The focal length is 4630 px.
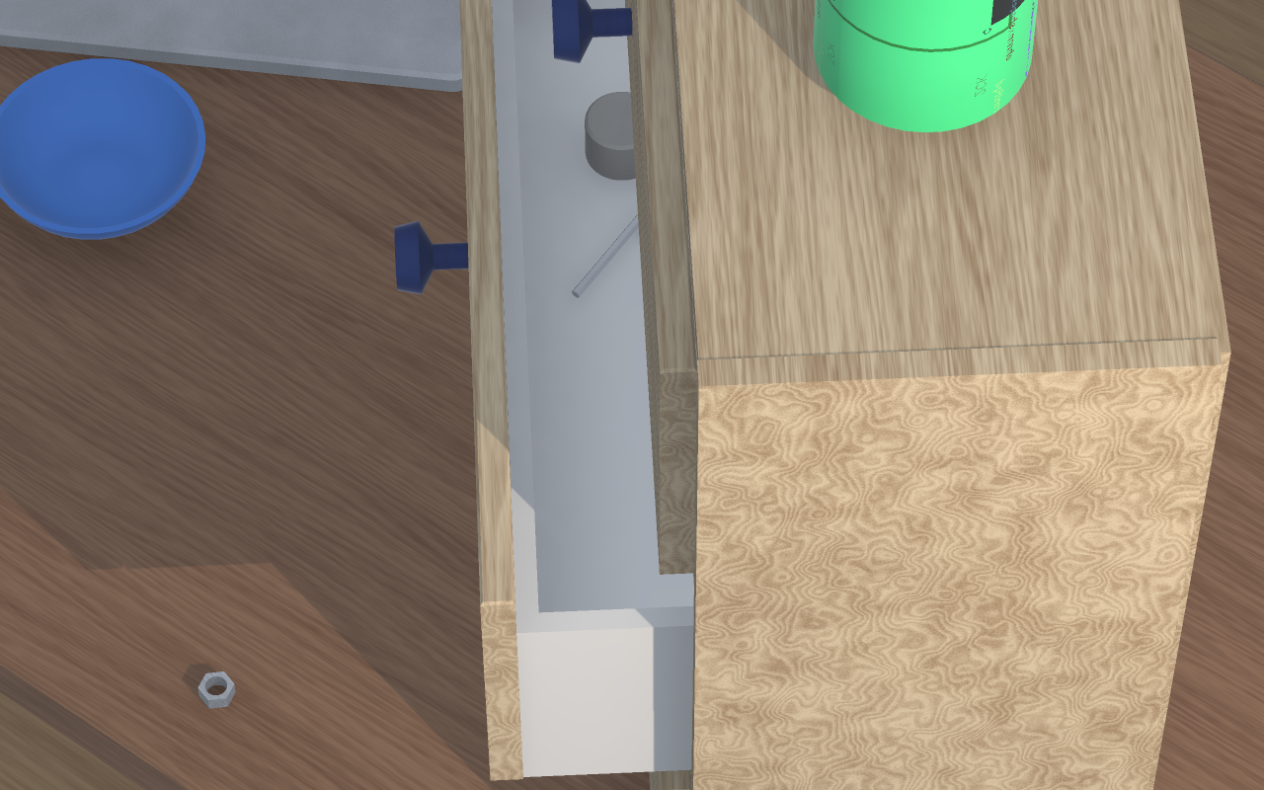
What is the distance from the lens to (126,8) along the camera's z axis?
2.066 m

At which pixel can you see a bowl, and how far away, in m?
(98, 148), 2.031 m

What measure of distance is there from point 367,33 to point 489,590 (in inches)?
20.71

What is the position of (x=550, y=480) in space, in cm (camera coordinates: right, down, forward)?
(-3.1, 3.2, 175.8)

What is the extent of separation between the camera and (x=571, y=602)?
1727mm

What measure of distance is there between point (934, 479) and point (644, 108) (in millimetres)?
158

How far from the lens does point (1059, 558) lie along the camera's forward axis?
5.086ft

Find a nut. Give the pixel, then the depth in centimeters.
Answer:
(212, 681), 187.7 centimeters

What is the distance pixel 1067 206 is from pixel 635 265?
13.70 inches

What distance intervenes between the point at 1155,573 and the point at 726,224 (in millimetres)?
198

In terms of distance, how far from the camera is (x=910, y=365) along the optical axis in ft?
4.793

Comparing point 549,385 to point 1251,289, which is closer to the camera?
point 549,385

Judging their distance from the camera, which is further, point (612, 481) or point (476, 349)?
point (612, 481)

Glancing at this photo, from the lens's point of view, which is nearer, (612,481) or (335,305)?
(612,481)

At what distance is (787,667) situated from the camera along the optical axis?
1600mm

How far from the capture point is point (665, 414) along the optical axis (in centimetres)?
149.6

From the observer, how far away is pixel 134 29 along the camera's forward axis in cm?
205.9

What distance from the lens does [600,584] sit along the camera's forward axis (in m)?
1.732

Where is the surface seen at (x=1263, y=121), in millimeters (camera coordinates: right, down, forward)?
(279, -121, 2042)
